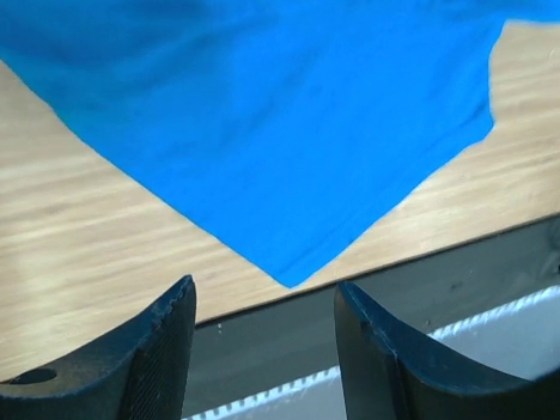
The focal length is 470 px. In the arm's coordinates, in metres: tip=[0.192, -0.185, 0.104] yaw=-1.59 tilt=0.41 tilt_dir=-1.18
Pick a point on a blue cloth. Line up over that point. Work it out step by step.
Blue cloth: at (279, 84)
Going straight down, the gripper lands at: (193, 142)
Gap right in the image ≈ 0.042 m
Gap up in the image ≈ 0.022 m
Image right, in the arm's axes = (cos(yaw), sin(yaw)) = (cos(-1.59), sin(-1.59)) = (-0.019, -1.000)
Image up, in the arm's axes = (-sin(yaw), cos(yaw)) = (1.000, -0.019)
Move = gap right × image right + gap up × image up = 0.042 × (-0.019, -1.000) + 0.022 × (1.000, -0.019) = (0.021, -0.042) m
Target = tip + move = (0.192, -0.185) + (0.021, -0.042) = (0.213, -0.227) m
Distance to move = √(0.021² + (-0.042)²) = 0.047 m
Lined up before the move (within 0.02 m)? 0.047 ≥ 0.02, so no
